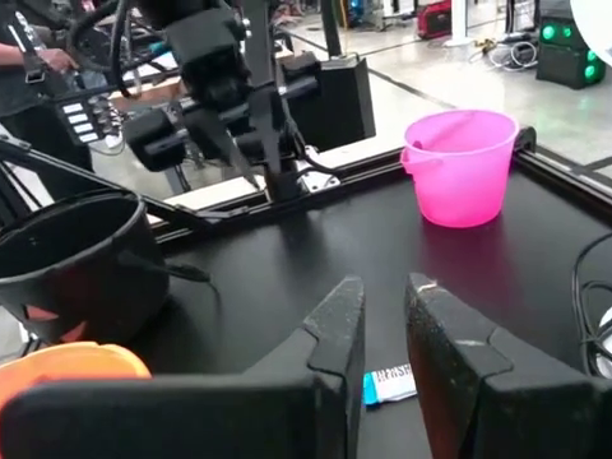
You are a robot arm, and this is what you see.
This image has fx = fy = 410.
Give the depth of the point at (453, 19) relative to the camera. Use m. Number only.

4.440

Give the depth of the point at (212, 320) relative to the camera. Use m. Number only.

0.496

Give the depth of the point at (301, 397) relative to the camera. Use m. Number only.

0.035

Give the depth of the point at (223, 143) relative to the camera. Use m. Number only.

0.378

Give the depth of the point at (510, 28) relative to the camera. Use m. Number only.

4.042

Give the depth of the point at (381, 420) relative to the camera. Use m. Number only.

0.344

How far from the camera would you say the point at (23, 242) is, in m? Number only.

0.518

Next, the distance between the point at (223, 143) and the point at (212, 320). Use m. Number only.

0.221

